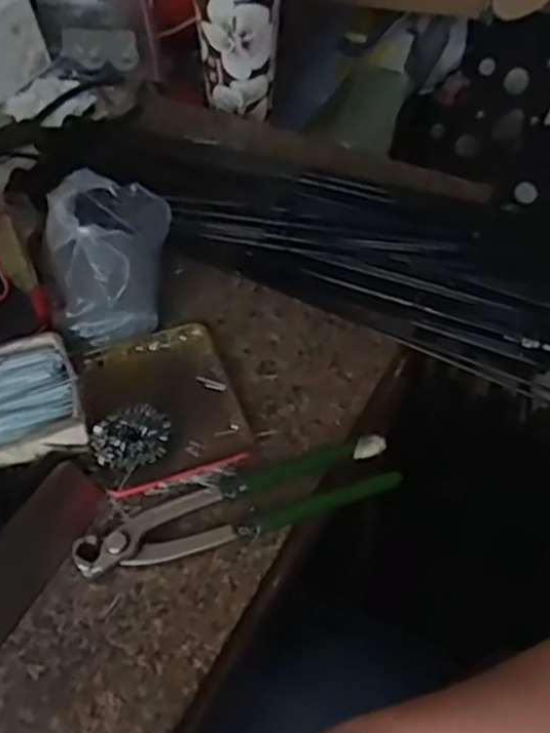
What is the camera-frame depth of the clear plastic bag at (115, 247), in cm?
57.1
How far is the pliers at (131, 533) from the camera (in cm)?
47.4
